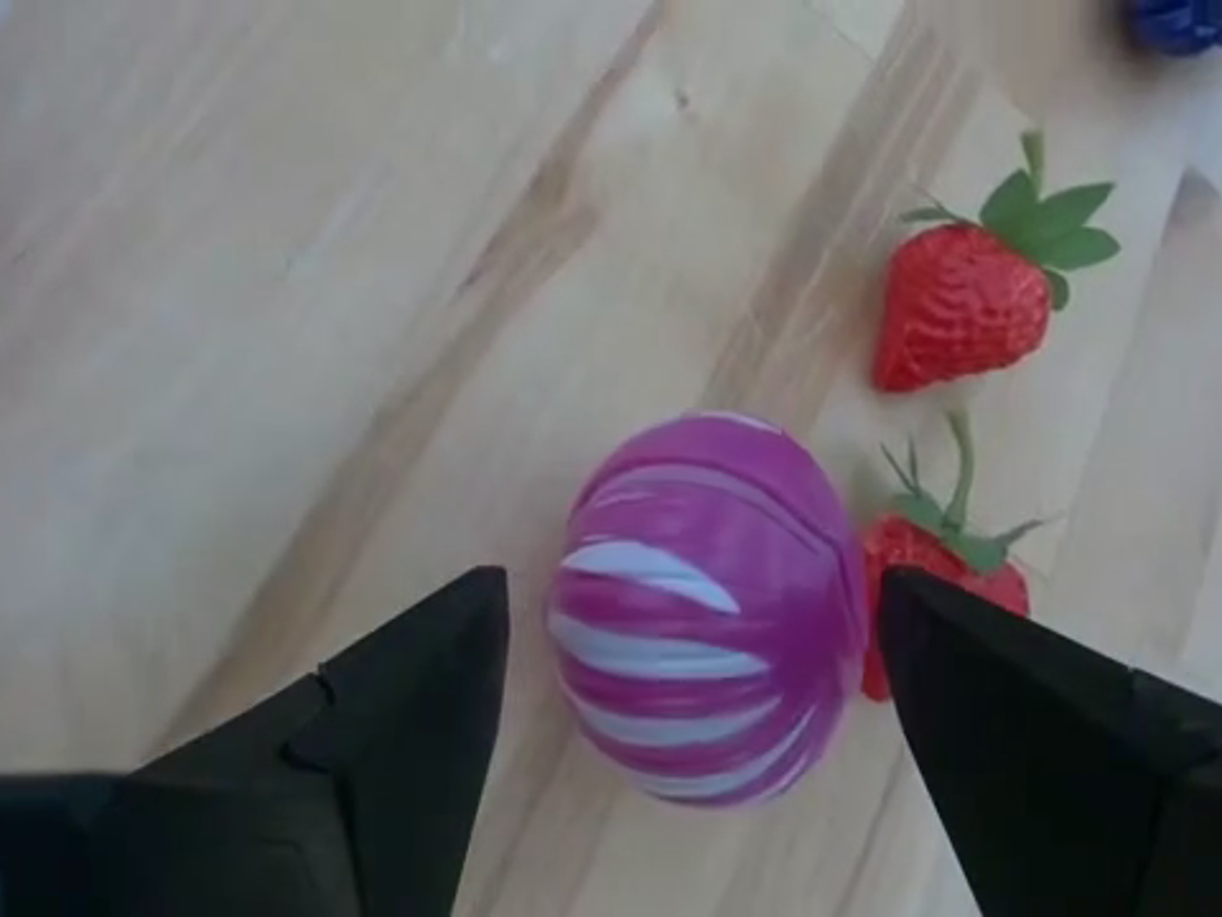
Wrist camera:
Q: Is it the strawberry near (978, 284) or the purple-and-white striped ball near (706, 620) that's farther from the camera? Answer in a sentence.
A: Of the strawberry near (978, 284) and the purple-and-white striped ball near (706, 620), the camera is farther from the strawberry.
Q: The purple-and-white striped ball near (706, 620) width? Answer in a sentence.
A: Width-wise, the purple-and-white striped ball near (706, 620) comes in at 42 mm.
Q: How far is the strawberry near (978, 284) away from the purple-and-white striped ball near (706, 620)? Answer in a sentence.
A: The direct distance between the strawberry near (978, 284) and the purple-and-white striped ball near (706, 620) works out to 93 mm.
